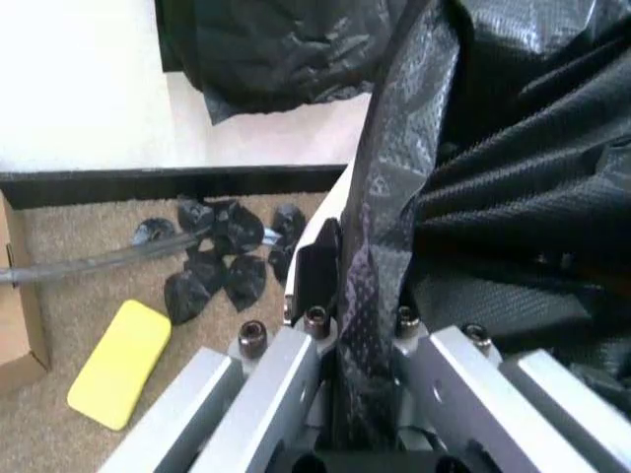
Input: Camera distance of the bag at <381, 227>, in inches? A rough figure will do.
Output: Roughly 3 inches.
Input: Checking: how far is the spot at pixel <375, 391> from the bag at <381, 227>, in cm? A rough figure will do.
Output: I'd say 3 centimetres.
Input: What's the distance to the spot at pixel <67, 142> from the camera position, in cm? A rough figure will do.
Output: The spot at pixel <67, 142> sits about 42 centimetres away.
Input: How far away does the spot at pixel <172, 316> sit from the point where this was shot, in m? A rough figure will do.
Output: 0.45 metres or so.
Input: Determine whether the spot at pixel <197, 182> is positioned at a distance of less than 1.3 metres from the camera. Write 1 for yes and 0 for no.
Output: 1
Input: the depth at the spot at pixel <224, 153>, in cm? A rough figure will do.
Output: Roughly 52 centimetres.
